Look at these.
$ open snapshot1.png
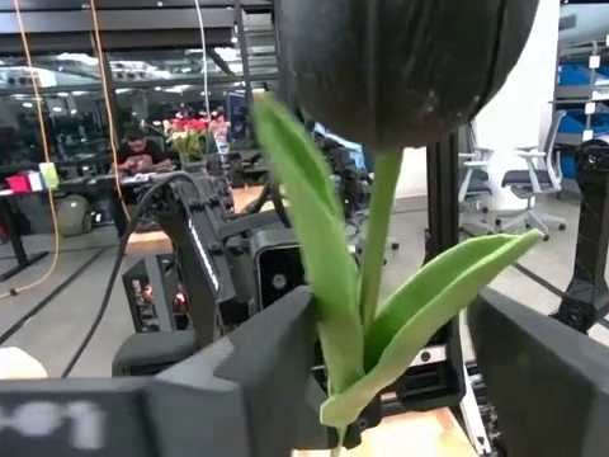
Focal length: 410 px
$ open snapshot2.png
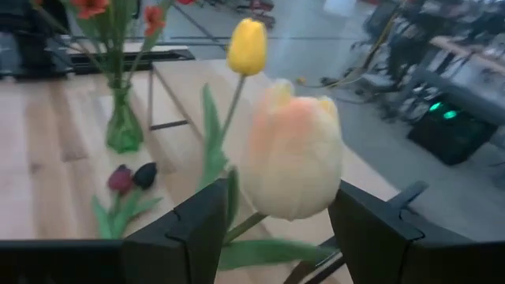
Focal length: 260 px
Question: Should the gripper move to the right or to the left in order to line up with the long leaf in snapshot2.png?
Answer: left

